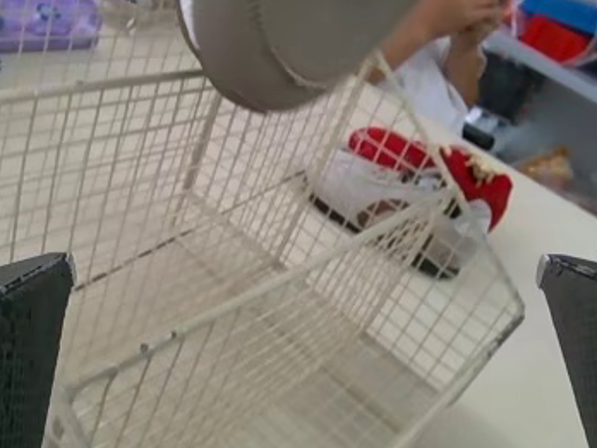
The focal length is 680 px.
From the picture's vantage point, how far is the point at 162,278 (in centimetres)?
43.3

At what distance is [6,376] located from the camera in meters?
0.073

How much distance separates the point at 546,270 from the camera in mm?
105

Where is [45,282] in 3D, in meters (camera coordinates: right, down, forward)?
(-0.033, 0.008, 0.087)

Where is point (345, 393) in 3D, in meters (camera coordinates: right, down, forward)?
(0.029, 0.104, 0.419)

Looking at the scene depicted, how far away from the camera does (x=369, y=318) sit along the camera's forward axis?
17.17 inches

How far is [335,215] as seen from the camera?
57.9 centimetres

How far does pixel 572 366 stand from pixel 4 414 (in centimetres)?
7.4

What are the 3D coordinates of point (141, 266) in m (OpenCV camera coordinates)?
(-0.101, 0.028, 0.434)

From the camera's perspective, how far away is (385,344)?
1.550 feet

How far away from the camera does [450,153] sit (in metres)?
0.635

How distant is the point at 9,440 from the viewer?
73 mm

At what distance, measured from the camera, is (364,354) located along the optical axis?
1.492 feet
